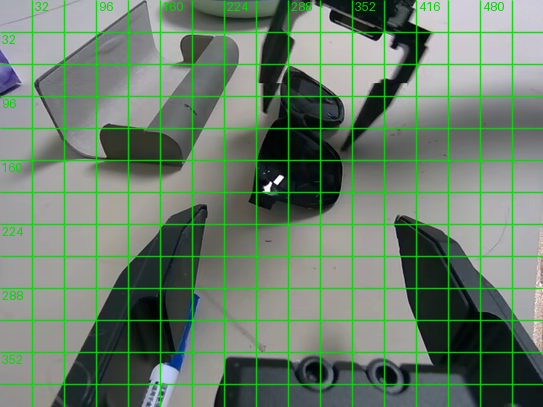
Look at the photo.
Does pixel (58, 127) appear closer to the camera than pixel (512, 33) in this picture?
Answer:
Yes.
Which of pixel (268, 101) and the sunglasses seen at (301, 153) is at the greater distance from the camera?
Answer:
Pixel (268, 101).
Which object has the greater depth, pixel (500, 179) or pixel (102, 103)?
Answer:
Pixel (102, 103).
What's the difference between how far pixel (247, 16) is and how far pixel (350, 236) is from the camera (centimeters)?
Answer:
Approximately 21.2 cm.
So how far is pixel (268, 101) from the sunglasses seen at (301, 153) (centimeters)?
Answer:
Approximately 6.1 cm.
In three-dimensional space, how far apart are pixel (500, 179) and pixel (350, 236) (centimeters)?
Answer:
Approximately 11.0 cm.
